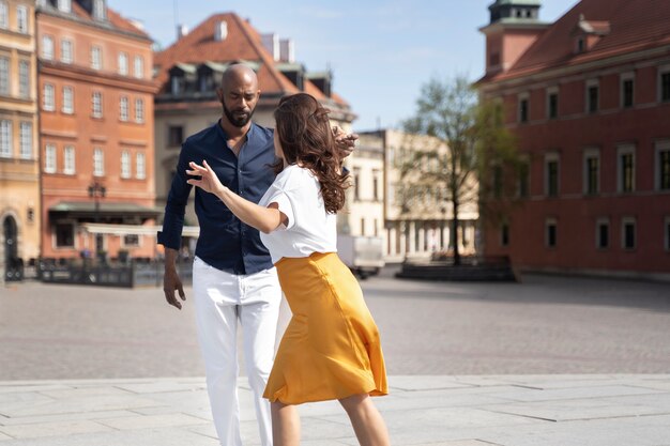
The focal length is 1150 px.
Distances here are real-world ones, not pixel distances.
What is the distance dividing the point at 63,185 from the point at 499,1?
26.4 metres

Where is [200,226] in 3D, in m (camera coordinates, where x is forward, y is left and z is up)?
(6.20, 0.72, -0.02)

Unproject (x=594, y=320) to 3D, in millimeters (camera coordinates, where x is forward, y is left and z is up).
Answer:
(24938, -5626, -2111)

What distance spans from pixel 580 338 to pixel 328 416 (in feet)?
39.1

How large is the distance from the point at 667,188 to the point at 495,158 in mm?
8491

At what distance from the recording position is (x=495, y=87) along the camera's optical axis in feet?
204

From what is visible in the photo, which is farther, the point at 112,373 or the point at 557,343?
the point at 557,343

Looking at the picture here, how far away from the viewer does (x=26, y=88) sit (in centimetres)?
6116

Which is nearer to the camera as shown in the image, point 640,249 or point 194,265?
point 194,265

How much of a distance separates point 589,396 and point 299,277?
537 centimetres

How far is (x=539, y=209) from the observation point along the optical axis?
58469mm

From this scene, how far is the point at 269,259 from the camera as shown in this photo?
618cm

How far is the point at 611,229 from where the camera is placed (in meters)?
52.7

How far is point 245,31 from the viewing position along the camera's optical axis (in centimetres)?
7844

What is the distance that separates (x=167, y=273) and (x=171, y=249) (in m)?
0.18

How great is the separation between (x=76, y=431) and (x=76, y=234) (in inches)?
2271

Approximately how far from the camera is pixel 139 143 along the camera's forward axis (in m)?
69.8

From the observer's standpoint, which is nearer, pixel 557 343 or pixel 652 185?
pixel 557 343

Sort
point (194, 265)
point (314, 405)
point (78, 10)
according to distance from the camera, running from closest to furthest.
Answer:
point (194, 265) → point (314, 405) → point (78, 10)

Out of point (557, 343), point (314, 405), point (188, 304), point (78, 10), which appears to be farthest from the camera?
point (78, 10)

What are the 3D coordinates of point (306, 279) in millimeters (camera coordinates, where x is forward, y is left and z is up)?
(4953, 122, -244)

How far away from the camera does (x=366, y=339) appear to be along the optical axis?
4.88 meters

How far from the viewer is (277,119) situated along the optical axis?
498 centimetres
